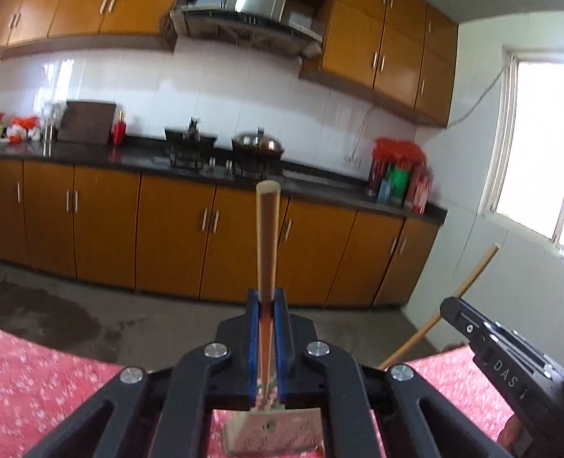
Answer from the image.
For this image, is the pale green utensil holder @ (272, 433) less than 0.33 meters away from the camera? yes
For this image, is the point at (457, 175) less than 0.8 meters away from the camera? no
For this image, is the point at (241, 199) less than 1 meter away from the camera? no
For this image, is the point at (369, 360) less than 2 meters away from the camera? yes
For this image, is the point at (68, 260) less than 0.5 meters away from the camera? no
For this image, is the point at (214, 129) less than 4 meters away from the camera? yes
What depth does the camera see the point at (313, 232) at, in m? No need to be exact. 1.5 meters
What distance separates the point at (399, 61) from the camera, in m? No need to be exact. 1.5 meters
